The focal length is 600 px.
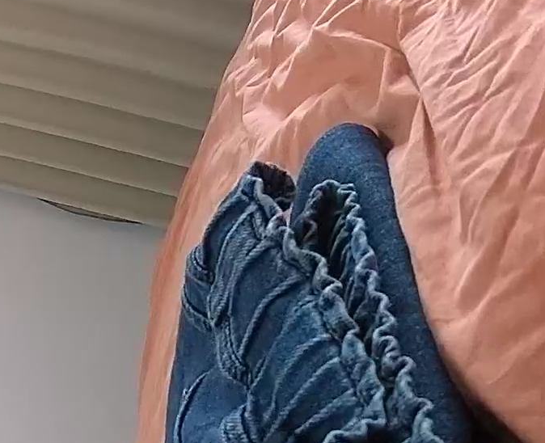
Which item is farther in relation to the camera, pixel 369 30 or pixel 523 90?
pixel 369 30

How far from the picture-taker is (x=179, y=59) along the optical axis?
1.578m

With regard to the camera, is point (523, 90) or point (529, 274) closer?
point (529, 274)

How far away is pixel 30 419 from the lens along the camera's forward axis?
1369mm

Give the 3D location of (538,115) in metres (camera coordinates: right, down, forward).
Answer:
(0.056, -0.024, 0.120)

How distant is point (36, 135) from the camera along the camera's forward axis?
177.4 centimetres

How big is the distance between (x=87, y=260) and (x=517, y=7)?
178.4cm

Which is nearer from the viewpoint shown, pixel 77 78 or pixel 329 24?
pixel 329 24

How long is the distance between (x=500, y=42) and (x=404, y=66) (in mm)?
72

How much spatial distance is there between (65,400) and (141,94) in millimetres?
845

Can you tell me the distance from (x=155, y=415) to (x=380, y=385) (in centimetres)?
63.2

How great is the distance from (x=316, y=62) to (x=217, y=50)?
1.309 meters

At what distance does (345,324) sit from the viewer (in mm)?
140

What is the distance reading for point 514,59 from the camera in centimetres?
13.7

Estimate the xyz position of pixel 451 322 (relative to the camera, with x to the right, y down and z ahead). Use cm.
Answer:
(3.9, 2.2, 12.6)

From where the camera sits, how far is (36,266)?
1729 millimetres

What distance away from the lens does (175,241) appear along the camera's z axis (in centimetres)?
97.6

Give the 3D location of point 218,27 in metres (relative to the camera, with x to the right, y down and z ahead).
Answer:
(-0.151, -0.499, 1.505)

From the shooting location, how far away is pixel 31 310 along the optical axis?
1.613 m

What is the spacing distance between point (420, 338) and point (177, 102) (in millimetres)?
1608

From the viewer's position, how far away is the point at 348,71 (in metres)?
0.263

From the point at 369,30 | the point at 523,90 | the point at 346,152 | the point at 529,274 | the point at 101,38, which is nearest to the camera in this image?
the point at 529,274

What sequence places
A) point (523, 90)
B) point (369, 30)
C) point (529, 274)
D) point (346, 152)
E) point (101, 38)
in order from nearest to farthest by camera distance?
point (529, 274) < point (523, 90) < point (346, 152) < point (369, 30) < point (101, 38)
